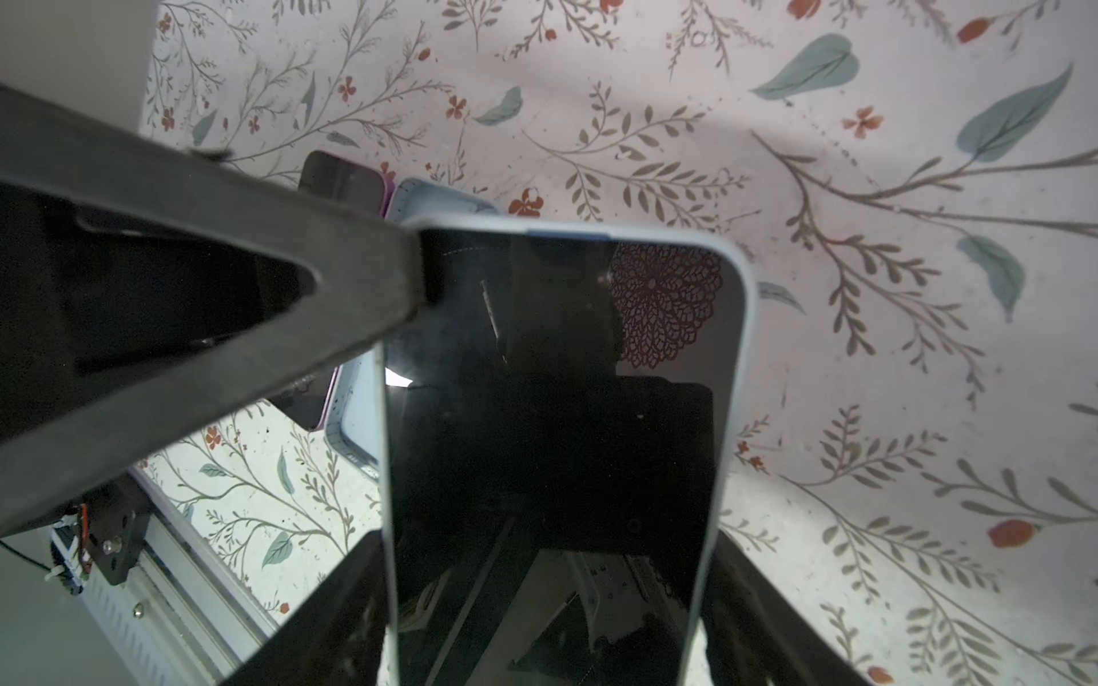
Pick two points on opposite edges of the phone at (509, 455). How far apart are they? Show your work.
Real span ~ 6.9 cm
Endpoints: (384, 446), (726, 472)
Span in the image = sqrt((726 - 384)**2 + (472 - 446)**2) = 343 px
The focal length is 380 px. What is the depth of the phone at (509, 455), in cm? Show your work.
Depth = focal length * real span / span in the image = 380 * 6.9 / 343 = 7.6 cm
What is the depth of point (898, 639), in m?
0.130
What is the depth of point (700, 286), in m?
0.070
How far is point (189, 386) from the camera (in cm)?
5.8
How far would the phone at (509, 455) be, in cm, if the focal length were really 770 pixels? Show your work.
Depth = focal length * real span / span in the image = 770 * 6.9 / 343 = 15.5 cm
